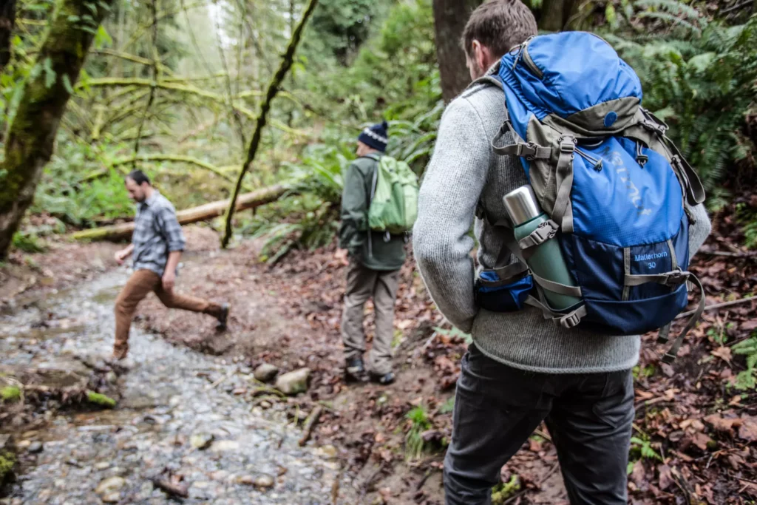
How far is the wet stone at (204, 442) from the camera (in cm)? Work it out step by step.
Opposite edges: (189, 440), (214, 440)
Physical span parallel to the image plane ~ 20.6 cm
Span in the image = 214 - 189 = 25 px
Focal length ~ 460 px
Distance = focal length * physical span / span in the image = 460 * 20.6 / 25 = 379.0 cm
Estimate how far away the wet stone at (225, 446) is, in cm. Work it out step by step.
Opposite edges: (211, 446), (239, 446)
Physical span parallel to the image plane ~ 23.1 cm
Span in the image = 239 - 211 = 28 px
Distance = focal length * physical span / span in the image = 460 * 23.1 / 28 = 379.5 cm
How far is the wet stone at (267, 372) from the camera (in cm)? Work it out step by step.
Opposite edges: (253, 371), (279, 371)
Physical span parallel to the image plane ~ 28.1 cm
Span in the image = 279 - 253 = 26 px
Distance = focal length * physical span / span in the image = 460 * 28.1 / 26 = 497.2 cm
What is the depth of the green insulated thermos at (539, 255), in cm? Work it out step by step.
Opposite edges: (515, 189), (567, 311)
Physical span parallel to the image plane ~ 41.3 cm
Span in the image = sqrt((567 - 515)**2 + (311 - 189)**2) = 133 px
Distance = focal length * physical span / span in the image = 460 * 41.3 / 133 = 142.8 cm
